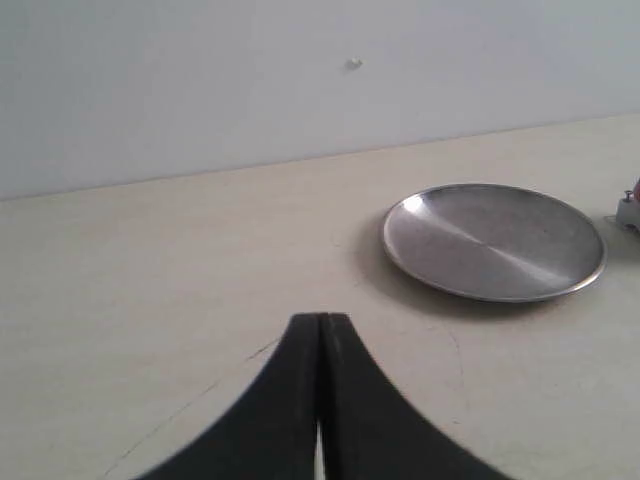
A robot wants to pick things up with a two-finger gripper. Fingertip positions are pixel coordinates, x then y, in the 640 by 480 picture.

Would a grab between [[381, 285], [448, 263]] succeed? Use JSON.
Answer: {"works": true}

